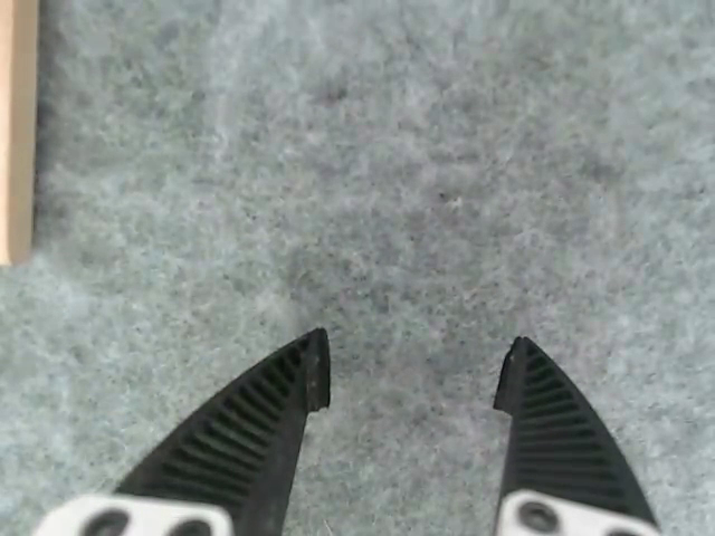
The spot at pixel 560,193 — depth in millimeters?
Around 122 mm
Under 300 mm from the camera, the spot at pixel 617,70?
Yes
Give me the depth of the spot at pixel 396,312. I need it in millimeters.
Around 125 mm
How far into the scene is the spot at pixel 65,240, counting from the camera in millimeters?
Around 116 mm
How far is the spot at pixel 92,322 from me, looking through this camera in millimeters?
Around 121 mm
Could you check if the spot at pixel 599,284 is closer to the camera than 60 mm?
No
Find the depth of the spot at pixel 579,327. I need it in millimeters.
Around 130 mm
